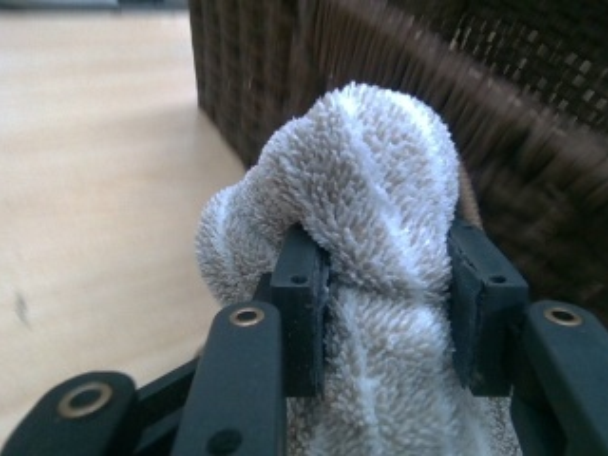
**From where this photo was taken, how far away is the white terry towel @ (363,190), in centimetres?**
8.8 cm

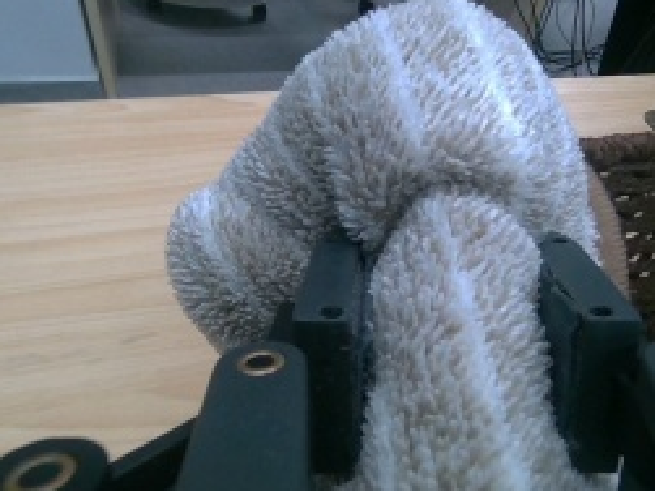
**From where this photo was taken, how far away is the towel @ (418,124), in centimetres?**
9.0 cm

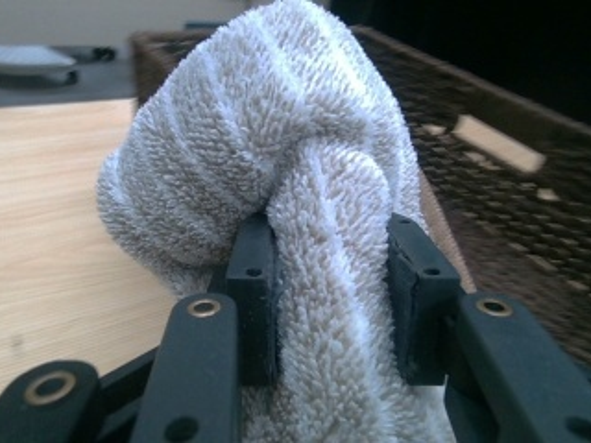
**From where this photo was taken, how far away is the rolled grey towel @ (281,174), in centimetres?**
9.2 cm

